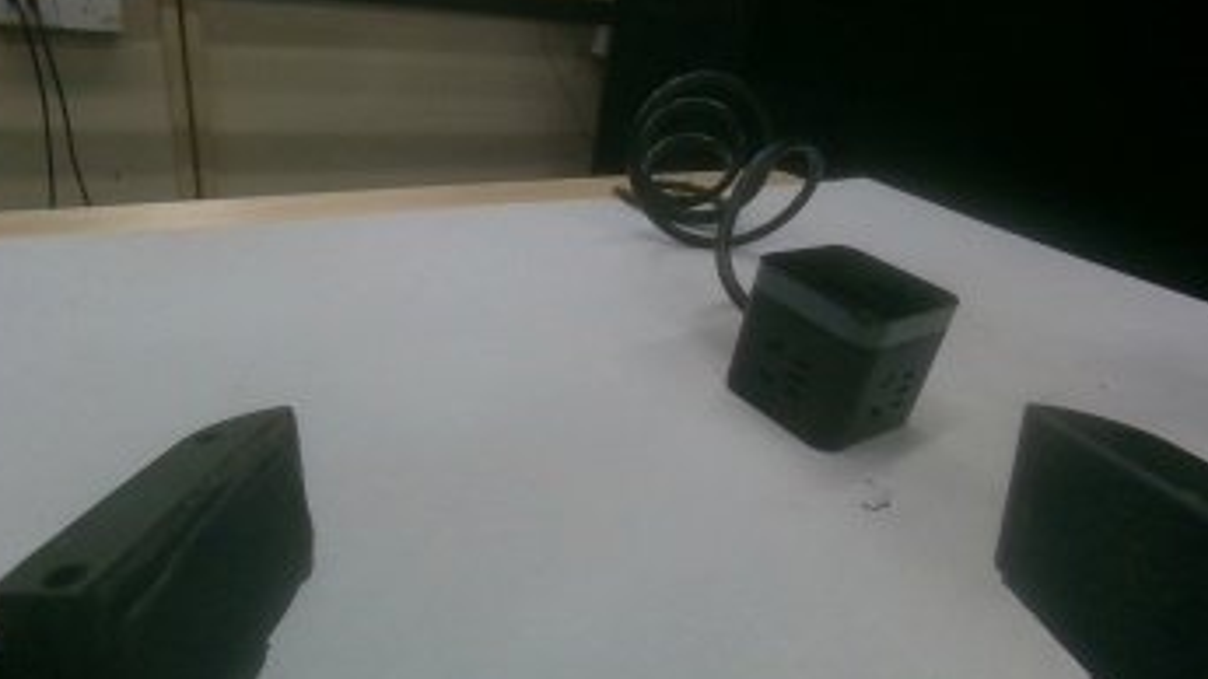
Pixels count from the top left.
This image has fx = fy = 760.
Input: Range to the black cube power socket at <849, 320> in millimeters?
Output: 262
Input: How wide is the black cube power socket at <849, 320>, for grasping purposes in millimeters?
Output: 71
